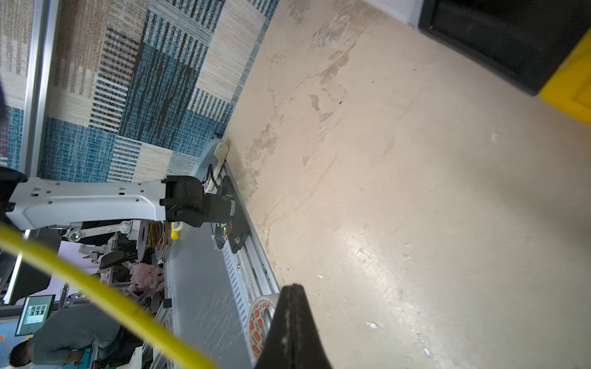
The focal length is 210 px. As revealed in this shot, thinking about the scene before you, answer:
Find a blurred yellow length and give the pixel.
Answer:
(95, 292)

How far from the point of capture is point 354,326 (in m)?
0.237

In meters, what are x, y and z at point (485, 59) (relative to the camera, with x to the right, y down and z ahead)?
(0.153, -0.091, 0.164)

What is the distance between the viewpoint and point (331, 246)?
278 mm

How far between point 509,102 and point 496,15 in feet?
0.210

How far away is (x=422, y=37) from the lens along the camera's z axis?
0.236 metres

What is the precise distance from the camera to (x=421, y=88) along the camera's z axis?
0.228 meters

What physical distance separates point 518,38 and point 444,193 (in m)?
0.116

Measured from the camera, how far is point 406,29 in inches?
9.93

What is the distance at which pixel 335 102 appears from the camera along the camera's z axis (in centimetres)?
31.9

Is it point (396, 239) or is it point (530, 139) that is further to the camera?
point (396, 239)

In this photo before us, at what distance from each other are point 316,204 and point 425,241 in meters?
0.146

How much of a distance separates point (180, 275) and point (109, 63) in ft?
1.971

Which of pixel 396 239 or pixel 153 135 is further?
pixel 153 135

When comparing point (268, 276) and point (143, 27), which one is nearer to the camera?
point (268, 276)

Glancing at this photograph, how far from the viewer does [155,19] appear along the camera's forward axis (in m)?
0.500

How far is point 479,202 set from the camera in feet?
0.576

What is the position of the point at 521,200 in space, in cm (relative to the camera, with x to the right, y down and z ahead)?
(17.4, 1.3, 15.8)
